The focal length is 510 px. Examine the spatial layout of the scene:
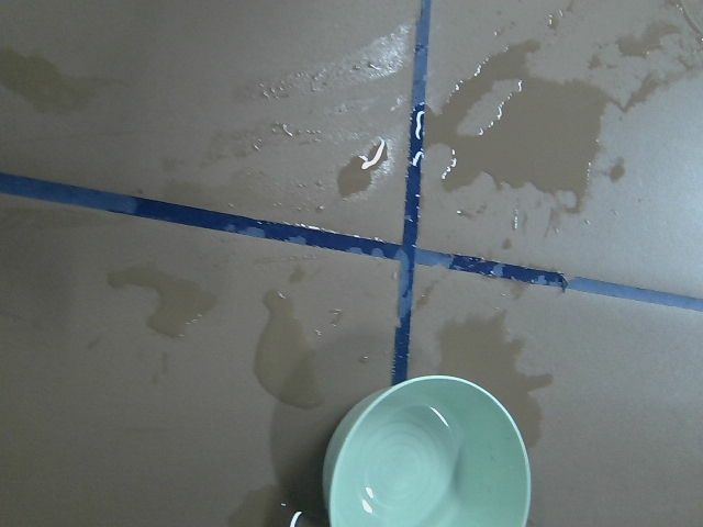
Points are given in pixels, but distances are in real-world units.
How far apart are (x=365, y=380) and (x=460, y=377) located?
6.6 cm

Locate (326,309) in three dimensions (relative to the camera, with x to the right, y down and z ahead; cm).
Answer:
(-1.5, 2.5, 29.9)

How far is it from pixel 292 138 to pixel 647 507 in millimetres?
363

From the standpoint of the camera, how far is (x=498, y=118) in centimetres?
35.8

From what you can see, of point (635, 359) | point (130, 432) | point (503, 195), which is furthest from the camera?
point (635, 359)

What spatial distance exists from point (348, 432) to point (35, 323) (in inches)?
6.30

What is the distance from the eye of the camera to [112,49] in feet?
0.89

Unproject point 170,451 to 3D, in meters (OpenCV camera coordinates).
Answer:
(-0.093, 0.095, 0.261)

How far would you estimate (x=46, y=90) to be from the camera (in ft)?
0.84

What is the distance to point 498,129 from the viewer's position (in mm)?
357

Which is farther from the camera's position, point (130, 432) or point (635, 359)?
point (635, 359)

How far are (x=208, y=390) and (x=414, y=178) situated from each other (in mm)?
179

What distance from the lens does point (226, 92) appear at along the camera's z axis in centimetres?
29.0

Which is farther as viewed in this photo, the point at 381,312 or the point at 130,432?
the point at 381,312

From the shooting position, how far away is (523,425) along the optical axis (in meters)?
0.34

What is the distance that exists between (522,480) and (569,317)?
0.13 meters

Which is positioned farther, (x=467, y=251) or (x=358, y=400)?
(x=467, y=251)

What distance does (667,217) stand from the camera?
0.41 meters

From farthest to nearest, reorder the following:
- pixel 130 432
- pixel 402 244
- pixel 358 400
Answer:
pixel 402 244 > pixel 358 400 > pixel 130 432

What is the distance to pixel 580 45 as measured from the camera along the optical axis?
39.4cm

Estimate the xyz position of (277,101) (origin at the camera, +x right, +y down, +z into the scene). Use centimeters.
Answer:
(-4.4, -9.7, 30.0)

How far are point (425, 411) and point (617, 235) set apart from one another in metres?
0.21

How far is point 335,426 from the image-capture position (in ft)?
0.96
